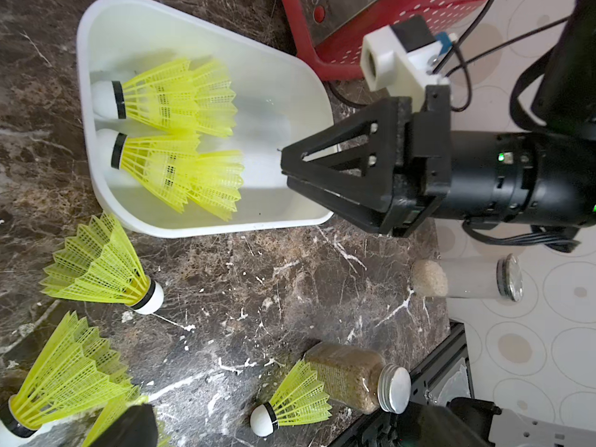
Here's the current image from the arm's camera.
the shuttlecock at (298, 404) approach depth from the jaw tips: 0.154 m
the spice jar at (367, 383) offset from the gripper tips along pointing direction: 0.162 m
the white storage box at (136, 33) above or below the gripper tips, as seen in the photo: Above
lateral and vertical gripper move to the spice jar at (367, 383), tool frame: Right by 0.083 m / down by 0.177 m
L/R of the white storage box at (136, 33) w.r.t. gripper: Left
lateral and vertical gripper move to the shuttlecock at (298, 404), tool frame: Right by 0.013 m / down by 0.197 m
